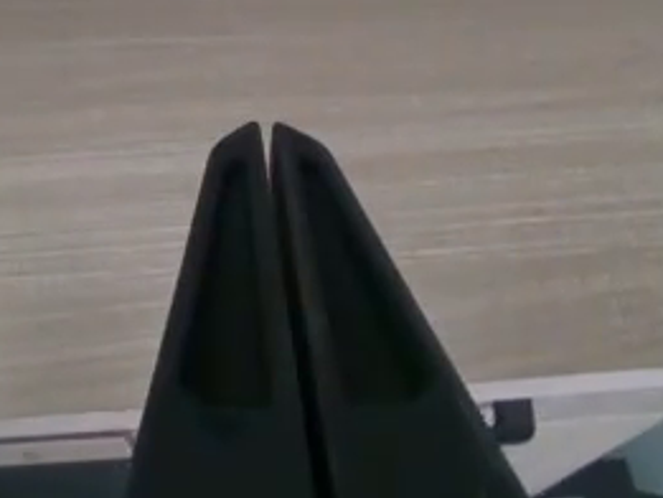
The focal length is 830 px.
**Question:** What is the distance between the camera and the spot at (422, 189)? Report lengths in cm.
**Answer:** 41.2

**Question:** Can you see whether the spot at (524, 62) or the spot at (24, 257) is farther from the camera?
**Answer:** spot at (524, 62)

**Question:** Camera-to-spot at (613, 194) range? Report lengths in cm.
**Answer:** 42.5

**Question:** How much distance lies between the spot at (87, 143) and the spot at (80, 49), point to point? Report lengths in cm.
**Answer:** 6.0

**Question:** Under 95 centimeters from the camera, the spot at (87, 143)? Yes or no?
**Answer:** yes

